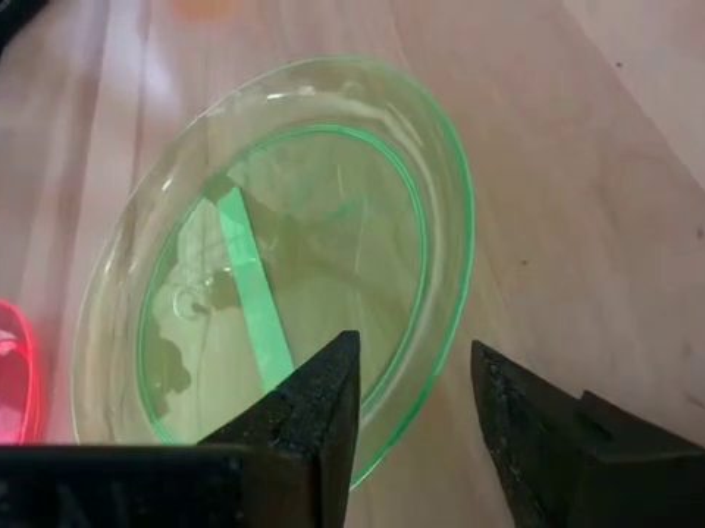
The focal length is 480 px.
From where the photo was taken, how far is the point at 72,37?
0.370 m

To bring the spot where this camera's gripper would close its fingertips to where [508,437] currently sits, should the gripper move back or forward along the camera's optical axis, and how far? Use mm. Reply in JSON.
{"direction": "back", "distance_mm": 27}

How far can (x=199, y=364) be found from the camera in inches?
6.39

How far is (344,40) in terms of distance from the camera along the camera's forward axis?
183 millimetres

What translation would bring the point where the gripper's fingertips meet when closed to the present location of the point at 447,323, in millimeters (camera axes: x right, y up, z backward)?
(11, 4, -11)

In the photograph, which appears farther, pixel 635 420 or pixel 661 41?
pixel 661 41

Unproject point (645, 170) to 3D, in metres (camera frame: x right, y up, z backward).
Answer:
(0.067, 0.021, -0.106)

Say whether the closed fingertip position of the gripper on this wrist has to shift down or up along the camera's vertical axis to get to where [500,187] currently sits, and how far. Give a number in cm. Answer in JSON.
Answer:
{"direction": "up", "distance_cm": 4.0}

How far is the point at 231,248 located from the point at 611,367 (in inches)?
5.06

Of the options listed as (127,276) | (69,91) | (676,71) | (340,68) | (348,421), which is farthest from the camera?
(69,91)

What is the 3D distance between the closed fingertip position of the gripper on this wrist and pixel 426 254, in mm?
31

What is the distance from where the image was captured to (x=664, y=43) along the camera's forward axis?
0.114m

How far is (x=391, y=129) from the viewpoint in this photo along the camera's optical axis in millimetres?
154

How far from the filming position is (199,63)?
241mm

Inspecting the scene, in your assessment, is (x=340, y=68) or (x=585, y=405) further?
(x=340, y=68)

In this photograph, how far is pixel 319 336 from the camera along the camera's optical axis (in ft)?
0.458

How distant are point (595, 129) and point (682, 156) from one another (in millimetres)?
21

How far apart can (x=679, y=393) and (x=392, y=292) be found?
70 millimetres

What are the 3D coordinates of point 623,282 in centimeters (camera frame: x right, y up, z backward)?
(5.9, -0.4, -10.1)

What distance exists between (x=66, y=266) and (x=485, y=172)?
0.212 metres

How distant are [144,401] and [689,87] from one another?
188mm

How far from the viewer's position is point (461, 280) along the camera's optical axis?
121mm

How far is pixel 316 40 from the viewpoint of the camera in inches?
7.61

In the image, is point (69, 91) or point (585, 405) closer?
point (585, 405)

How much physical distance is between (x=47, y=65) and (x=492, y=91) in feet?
1.269

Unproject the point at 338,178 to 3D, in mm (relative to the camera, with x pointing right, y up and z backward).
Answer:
(-5, 29, -159)

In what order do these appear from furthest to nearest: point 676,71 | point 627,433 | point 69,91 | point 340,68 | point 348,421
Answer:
1. point 69,91
2. point 340,68
3. point 676,71
4. point 348,421
5. point 627,433
